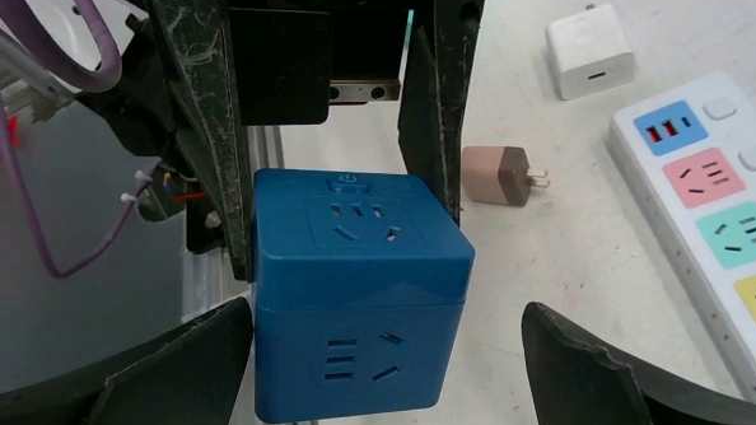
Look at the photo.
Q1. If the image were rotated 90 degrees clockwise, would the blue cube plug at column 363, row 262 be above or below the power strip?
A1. above

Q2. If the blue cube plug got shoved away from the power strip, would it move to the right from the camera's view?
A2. no

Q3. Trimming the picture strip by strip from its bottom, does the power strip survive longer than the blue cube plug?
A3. yes

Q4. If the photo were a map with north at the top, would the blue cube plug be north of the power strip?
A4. no

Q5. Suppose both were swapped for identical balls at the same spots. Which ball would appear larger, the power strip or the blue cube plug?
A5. the blue cube plug

